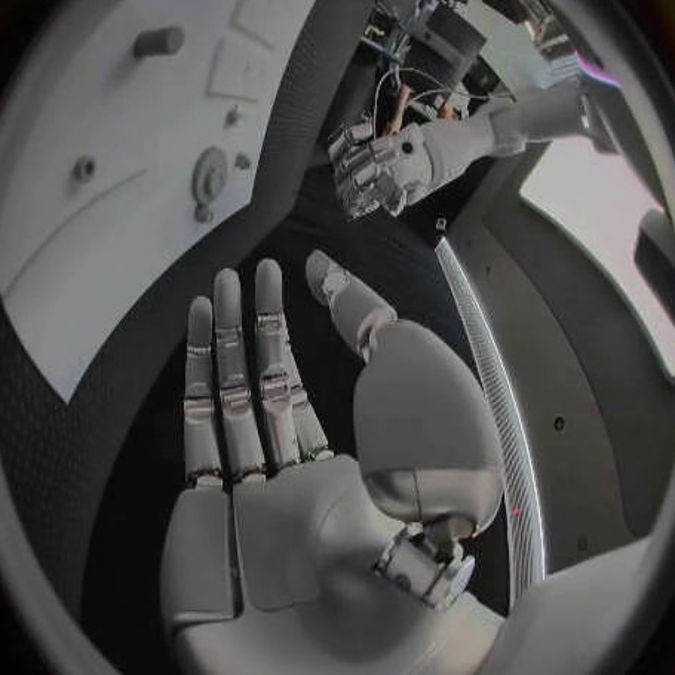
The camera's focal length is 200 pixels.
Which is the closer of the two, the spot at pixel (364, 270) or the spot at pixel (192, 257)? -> The spot at pixel (192, 257).
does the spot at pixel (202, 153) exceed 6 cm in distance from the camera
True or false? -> True.
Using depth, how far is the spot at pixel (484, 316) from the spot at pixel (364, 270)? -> Approximately 110.0 cm.
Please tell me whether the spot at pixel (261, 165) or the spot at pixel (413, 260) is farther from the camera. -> The spot at pixel (413, 260).
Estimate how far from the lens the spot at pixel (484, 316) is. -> Approximately 141.8 cm.
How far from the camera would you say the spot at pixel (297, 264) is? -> Approximately 95.9 cm.
